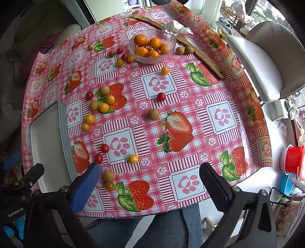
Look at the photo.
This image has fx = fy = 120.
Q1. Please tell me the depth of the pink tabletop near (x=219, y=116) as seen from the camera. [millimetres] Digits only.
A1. 244

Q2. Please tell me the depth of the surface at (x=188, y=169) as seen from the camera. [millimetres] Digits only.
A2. 234

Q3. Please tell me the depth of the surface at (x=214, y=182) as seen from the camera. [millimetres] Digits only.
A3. 75

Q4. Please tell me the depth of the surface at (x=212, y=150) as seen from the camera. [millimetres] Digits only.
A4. 235

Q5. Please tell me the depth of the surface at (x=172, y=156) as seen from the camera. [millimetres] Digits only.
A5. 242

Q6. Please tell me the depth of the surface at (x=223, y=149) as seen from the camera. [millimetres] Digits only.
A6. 231

